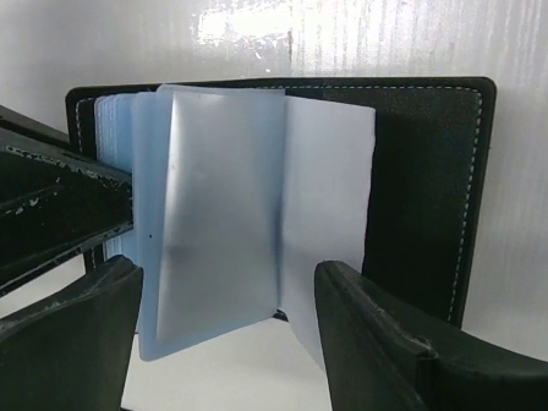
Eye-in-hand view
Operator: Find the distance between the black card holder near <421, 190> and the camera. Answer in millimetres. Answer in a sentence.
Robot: The black card holder near <421, 190> has a depth from the camera of 167 millimeters.
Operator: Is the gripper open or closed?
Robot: Open
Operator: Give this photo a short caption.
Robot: Gripper over an open black card holder
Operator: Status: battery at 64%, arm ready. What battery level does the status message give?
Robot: 64%
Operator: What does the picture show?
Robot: A dark gripper reaches over an open black case with stitched edges and clear plastic sleeves, lying on a shiny pale surface.
